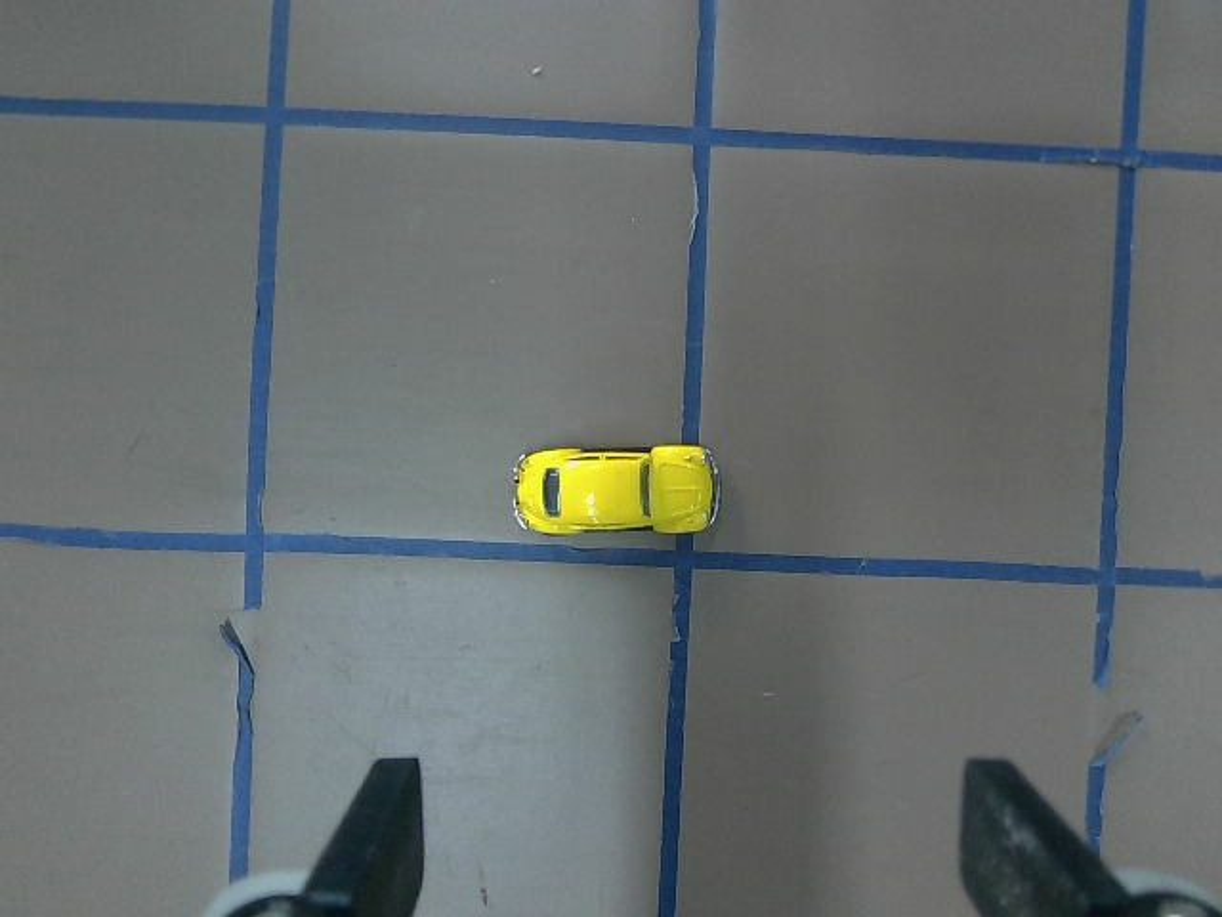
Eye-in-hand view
Along the camera's viewing axis, the yellow beetle car is 465 millimeters out.
To fit around the yellow beetle car, the fingers should spread 43 millimeters.
The maximum extent of the yellow beetle car is roughly 111 millimeters.
